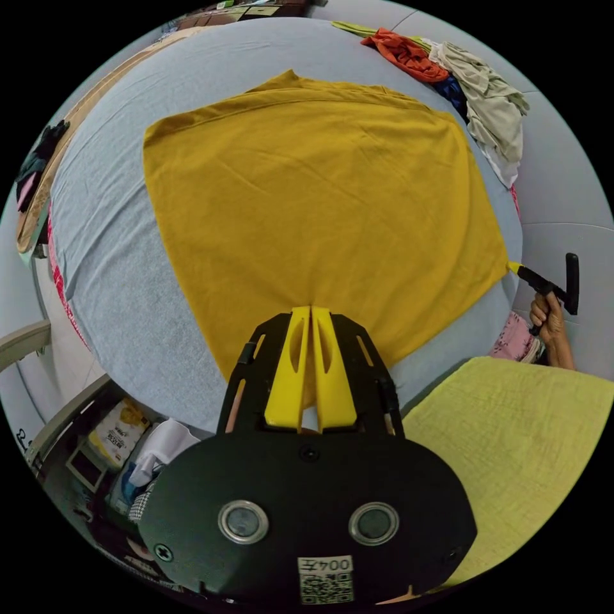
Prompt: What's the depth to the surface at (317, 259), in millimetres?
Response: approximately 193 mm

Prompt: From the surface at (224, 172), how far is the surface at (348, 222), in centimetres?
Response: approximately 15.6 cm

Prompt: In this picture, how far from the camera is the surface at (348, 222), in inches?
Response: approximately 7.6 in

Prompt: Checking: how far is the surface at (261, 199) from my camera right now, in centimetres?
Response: approximately 16.7 cm

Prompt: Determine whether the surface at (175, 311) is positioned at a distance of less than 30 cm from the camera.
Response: yep

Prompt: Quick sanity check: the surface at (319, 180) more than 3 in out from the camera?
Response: yep

